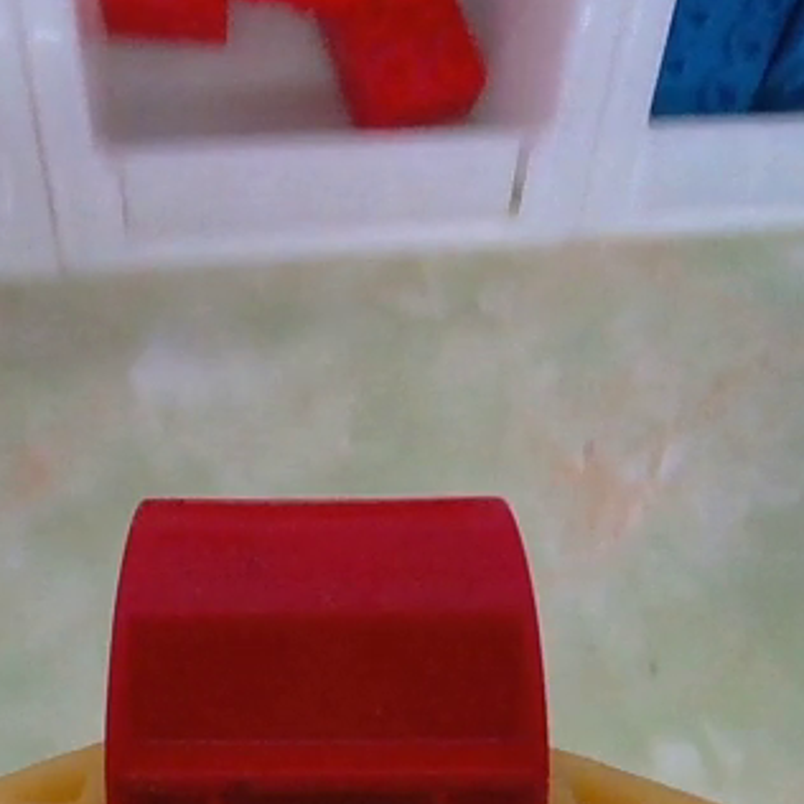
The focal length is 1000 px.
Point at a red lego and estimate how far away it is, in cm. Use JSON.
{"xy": [329, 706], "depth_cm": 7.0}
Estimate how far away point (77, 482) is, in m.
0.249
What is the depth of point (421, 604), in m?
0.072
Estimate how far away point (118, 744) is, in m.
0.069
